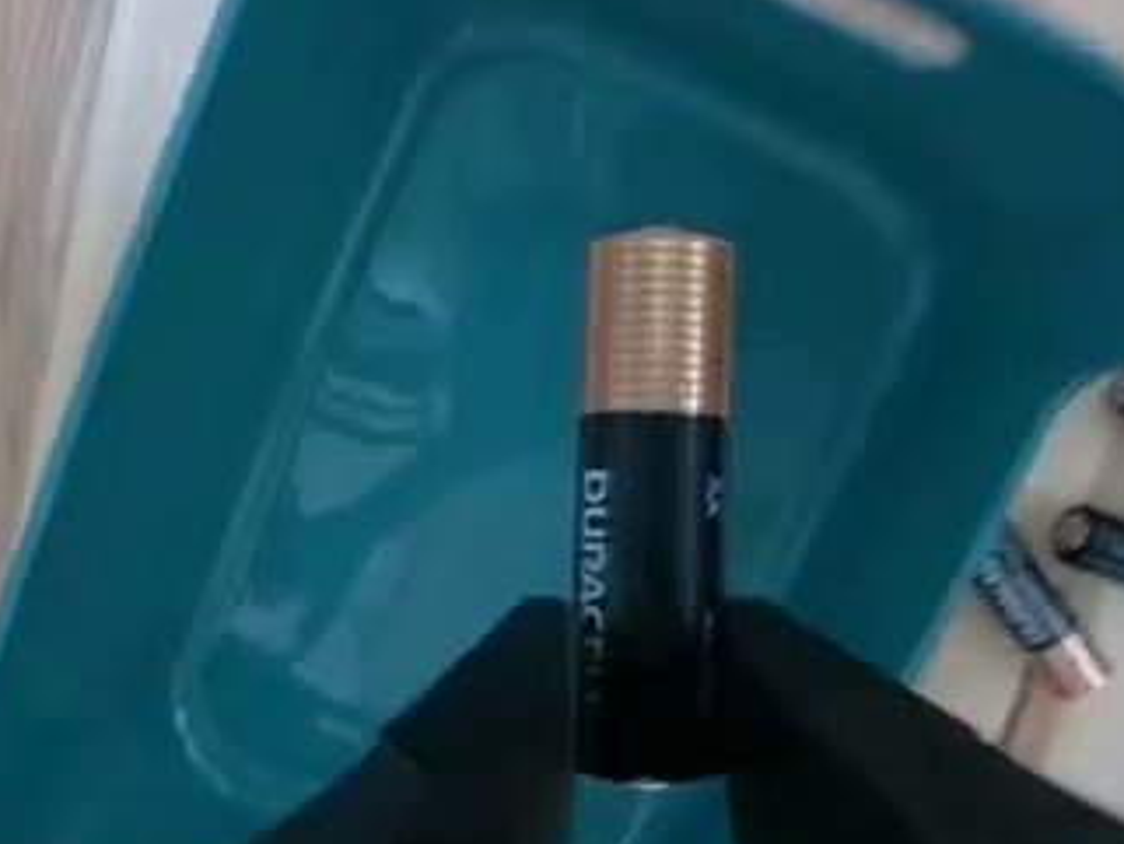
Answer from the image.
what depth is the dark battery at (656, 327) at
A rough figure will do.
10 cm
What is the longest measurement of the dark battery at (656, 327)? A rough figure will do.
5 cm
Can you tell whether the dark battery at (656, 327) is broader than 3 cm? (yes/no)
No
